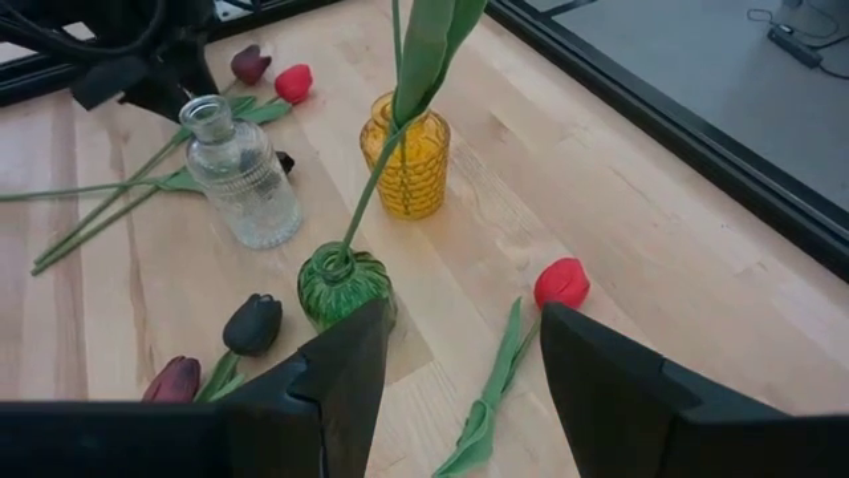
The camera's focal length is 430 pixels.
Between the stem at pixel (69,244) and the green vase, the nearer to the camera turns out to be the green vase.
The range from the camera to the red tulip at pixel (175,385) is 27.3 centimetres.
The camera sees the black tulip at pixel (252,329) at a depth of 29.9 centimetres.
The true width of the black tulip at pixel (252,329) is 3.4 centimetres.
